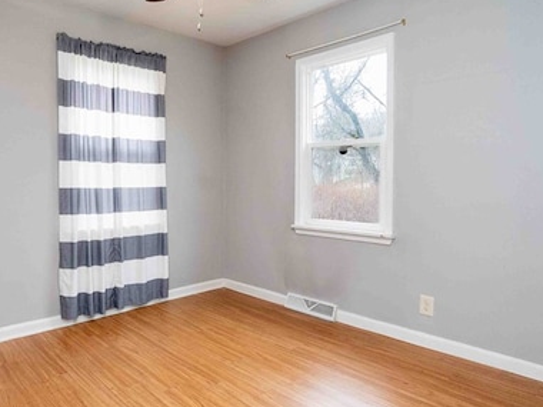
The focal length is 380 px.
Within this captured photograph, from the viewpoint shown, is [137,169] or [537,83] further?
[137,169]

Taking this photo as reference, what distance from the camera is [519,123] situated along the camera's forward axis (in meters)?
2.58

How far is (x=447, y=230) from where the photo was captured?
2.83 m

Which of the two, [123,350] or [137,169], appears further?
[137,169]

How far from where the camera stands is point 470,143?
275 cm

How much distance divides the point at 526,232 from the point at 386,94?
1.29 metres

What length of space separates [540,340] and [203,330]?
2144 mm

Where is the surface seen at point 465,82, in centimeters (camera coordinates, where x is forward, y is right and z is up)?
(276, 121, 78)

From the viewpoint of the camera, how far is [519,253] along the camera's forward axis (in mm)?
2600

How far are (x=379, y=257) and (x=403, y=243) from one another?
0.22 meters

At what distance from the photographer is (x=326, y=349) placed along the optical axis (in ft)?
9.07

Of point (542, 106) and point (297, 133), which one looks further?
point (297, 133)

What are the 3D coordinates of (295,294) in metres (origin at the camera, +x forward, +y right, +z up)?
(3.61, 0.19, -0.86)

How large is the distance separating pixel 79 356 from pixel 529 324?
112 inches

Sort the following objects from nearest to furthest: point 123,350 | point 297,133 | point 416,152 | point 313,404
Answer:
point 313,404, point 123,350, point 416,152, point 297,133

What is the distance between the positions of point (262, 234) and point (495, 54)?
7.46 feet

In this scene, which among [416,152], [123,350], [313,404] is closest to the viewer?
[313,404]

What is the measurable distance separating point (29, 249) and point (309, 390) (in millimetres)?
2239

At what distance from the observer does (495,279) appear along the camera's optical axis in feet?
8.76

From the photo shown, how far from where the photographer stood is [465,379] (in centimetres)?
247

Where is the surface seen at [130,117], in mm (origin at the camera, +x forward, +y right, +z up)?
(3232, -1265, 761)

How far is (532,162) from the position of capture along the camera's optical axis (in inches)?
101

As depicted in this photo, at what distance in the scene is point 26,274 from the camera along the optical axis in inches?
103
